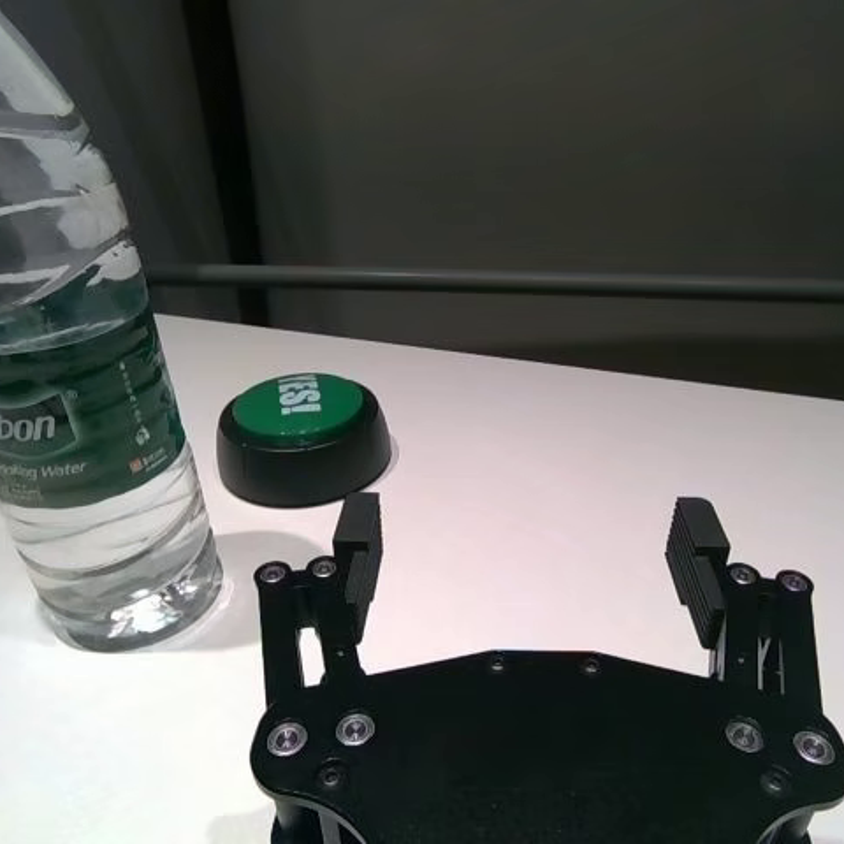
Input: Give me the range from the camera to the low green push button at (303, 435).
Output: The camera is 32.1 cm from the low green push button at (303, 435).
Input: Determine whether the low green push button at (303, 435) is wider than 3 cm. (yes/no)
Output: Yes
